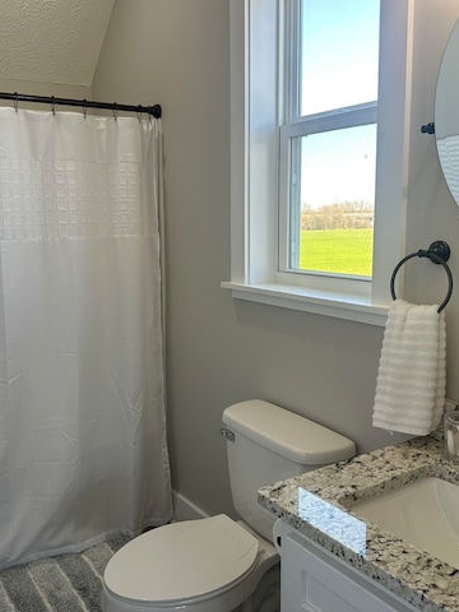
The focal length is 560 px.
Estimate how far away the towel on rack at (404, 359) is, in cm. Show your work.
Edge pixels: (421, 304), (404, 434)
Actual size ≈ 29.8 cm
Size in the image = √((421 − 404)² + (434 − 304)²) = 131 px
Depth = focal length × actual size ÷ size in the image = 560 × 29.8 ÷ 131 = 127.4 cm
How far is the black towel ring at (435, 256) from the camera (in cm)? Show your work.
Edge pixels: (437, 240), (437, 313)
Actual size ≈ 16.9 cm
Size in the image = 313 − 240 = 73 px
Depth = focal length × actual size ÷ size in the image = 560 × 16.9 ÷ 73 = 129.6 cm
